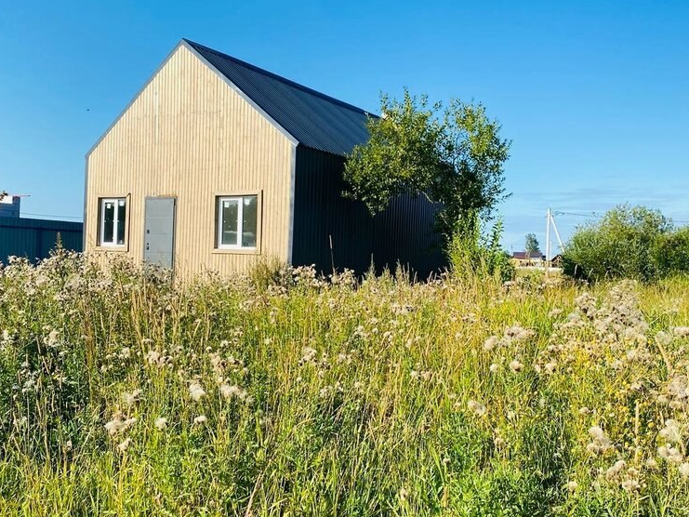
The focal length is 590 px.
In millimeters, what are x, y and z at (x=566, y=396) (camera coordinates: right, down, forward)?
(1303, 809, 3413)

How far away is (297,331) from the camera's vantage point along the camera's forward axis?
524 cm

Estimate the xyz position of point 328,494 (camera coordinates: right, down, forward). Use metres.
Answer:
(-0.07, 1.00, 2.51)

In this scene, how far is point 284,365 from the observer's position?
4.12 meters

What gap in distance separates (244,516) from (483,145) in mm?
14276

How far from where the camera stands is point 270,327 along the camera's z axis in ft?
17.4

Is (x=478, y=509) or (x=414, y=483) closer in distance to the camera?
(x=478, y=509)

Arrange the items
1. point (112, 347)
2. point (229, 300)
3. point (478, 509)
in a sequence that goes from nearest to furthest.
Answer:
point (478, 509), point (112, 347), point (229, 300)

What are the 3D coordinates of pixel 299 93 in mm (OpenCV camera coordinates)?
(-1438, -5380, 19477)

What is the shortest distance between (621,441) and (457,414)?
2.57 ft

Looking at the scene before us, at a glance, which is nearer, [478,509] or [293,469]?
[478,509]

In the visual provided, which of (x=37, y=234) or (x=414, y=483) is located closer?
(x=414, y=483)

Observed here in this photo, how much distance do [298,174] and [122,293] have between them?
9.49 meters

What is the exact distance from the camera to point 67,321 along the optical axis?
16.3 feet

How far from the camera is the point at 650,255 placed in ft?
50.1

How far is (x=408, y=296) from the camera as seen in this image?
6.27 m

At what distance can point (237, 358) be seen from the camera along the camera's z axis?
4.08 meters

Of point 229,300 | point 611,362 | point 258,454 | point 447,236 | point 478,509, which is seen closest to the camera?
point 478,509

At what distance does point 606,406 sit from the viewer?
2.81 metres

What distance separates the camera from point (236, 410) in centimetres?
328

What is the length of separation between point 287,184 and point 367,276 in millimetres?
7627

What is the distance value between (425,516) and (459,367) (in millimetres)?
2092

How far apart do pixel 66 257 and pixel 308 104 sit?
13.0 meters
